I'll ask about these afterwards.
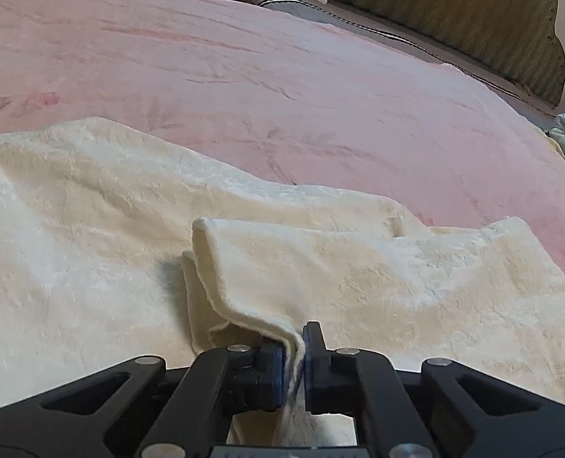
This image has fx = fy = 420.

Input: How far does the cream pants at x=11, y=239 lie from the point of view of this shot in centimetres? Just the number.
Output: 13.3
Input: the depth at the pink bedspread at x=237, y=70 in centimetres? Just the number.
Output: 35.4
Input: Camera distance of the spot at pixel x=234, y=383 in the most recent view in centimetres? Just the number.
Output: 9.6
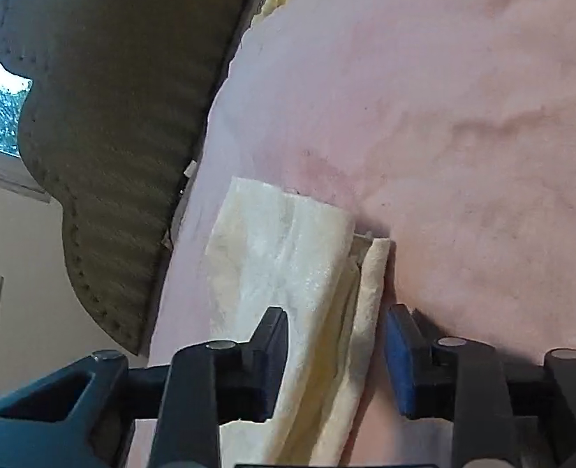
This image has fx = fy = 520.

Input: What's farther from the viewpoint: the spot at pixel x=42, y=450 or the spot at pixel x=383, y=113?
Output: spot at pixel x=383, y=113
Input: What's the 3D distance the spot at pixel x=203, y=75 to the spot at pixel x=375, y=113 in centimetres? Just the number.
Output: 136.3
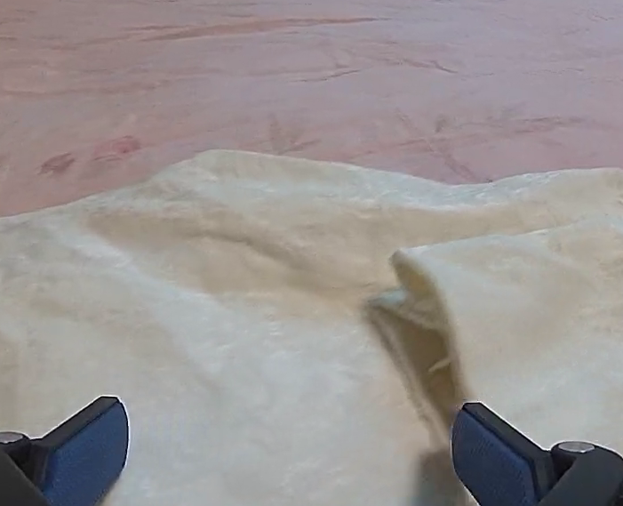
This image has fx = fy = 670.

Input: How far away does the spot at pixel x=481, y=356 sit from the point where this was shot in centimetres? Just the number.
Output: 16.4
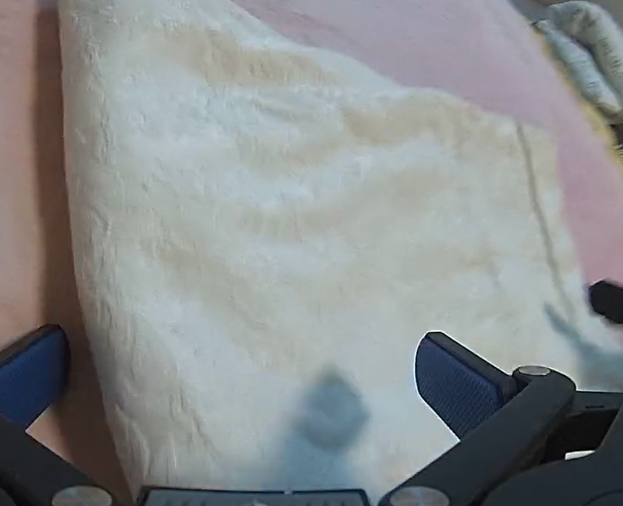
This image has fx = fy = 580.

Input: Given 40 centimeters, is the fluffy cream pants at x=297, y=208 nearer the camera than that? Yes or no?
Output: Yes
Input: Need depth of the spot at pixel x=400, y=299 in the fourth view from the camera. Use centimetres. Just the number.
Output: 20.0
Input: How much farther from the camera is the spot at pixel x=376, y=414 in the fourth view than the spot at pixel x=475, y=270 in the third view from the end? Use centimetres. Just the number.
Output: 3.7
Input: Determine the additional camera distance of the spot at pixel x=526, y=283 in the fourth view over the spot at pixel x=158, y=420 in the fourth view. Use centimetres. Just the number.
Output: 14.5
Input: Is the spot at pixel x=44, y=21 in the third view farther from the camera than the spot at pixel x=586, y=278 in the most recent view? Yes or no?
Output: Yes
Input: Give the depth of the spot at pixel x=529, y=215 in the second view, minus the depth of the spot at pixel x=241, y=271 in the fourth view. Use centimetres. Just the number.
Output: -4.6
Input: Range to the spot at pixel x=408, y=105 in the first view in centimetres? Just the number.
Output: 44.8
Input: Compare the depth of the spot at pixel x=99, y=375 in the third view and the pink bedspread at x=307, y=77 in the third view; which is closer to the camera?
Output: spot at pixel x=99, y=375 in the third view
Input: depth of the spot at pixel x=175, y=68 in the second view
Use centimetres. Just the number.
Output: 144.9
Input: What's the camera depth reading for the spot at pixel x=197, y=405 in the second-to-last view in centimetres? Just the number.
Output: 16.5
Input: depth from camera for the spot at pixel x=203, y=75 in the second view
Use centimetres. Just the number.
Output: 147.4
